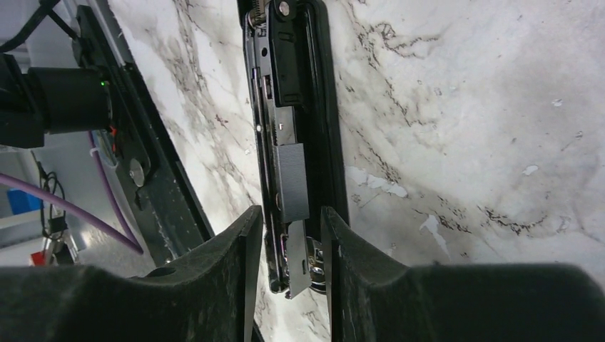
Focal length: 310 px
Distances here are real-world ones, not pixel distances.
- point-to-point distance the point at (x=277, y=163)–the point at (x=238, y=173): 8.7 cm
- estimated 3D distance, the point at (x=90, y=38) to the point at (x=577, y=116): 40.9 cm
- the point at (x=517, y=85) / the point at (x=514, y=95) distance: 0.3 cm
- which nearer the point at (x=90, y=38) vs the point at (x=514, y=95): the point at (x=514, y=95)
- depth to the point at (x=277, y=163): 14.0 cm
